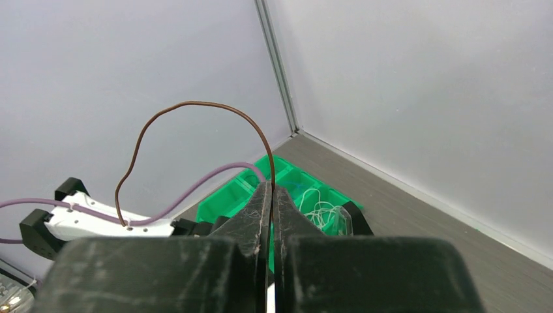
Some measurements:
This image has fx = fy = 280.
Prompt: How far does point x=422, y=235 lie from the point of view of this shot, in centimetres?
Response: 69.0

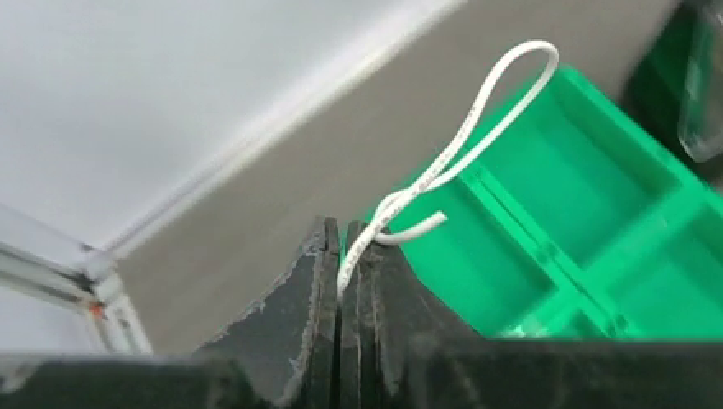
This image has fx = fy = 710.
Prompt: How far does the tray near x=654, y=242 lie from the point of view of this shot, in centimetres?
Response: 51.6

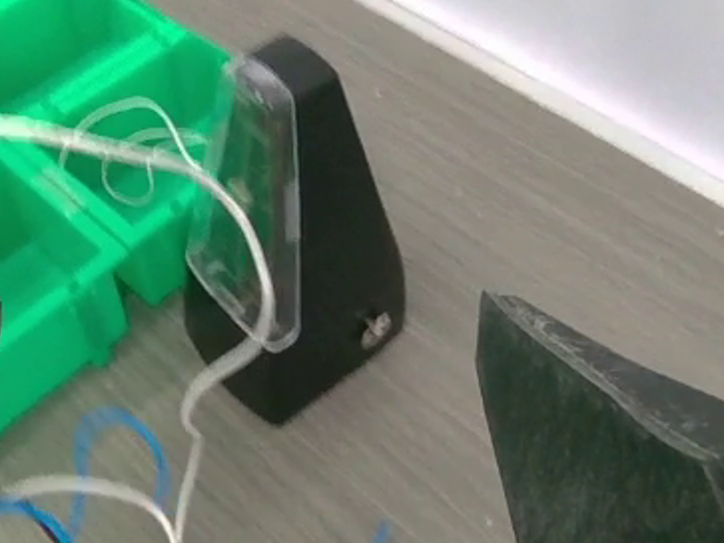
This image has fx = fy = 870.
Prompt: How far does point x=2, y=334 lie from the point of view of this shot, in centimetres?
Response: 40.7

